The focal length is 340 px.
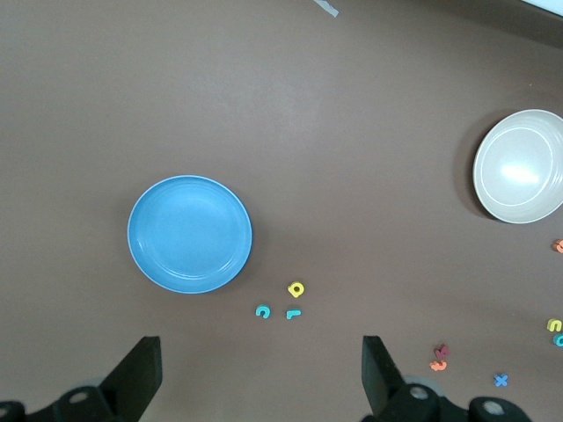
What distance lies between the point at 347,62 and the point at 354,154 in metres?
0.15

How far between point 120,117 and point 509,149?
2.155ft

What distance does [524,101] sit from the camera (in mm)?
586

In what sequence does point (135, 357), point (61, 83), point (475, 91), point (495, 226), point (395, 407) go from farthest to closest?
point (495, 226) > point (475, 91) > point (61, 83) > point (135, 357) > point (395, 407)

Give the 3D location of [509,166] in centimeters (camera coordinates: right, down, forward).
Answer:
(40.1, -8.6, 60.1)

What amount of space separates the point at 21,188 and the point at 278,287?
448 mm

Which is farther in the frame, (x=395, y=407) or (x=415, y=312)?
(x=415, y=312)

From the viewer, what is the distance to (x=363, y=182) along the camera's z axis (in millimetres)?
587

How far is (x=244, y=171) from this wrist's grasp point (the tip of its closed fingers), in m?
0.43

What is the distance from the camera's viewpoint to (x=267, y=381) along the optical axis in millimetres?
643

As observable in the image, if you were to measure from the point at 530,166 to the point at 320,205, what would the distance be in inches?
15.11

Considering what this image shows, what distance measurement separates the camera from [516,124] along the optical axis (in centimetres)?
58.3

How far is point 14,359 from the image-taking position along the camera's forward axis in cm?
58.9

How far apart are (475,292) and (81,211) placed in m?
0.72

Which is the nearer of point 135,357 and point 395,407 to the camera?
point 395,407

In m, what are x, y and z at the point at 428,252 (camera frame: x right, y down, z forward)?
(0.265, 0.070, 0.624)

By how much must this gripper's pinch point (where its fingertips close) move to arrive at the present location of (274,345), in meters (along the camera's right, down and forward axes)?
(-0.007, 0.179, 0.465)

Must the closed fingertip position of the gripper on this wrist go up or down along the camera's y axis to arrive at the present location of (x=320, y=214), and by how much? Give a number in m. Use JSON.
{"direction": "up", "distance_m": 0.064}

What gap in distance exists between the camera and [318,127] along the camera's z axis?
562 mm

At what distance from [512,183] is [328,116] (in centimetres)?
35.6

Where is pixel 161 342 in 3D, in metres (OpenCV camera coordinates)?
(-0.220, 0.229, 0.608)

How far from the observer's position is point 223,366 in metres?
0.63

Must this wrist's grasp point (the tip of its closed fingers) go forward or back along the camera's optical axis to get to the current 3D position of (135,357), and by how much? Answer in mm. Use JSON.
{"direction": "back", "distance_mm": 36}

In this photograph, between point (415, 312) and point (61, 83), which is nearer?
point (61, 83)

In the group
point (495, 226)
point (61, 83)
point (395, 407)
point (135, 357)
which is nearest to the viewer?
point (395, 407)

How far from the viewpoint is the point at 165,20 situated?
0.51m

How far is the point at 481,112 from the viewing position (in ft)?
1.91
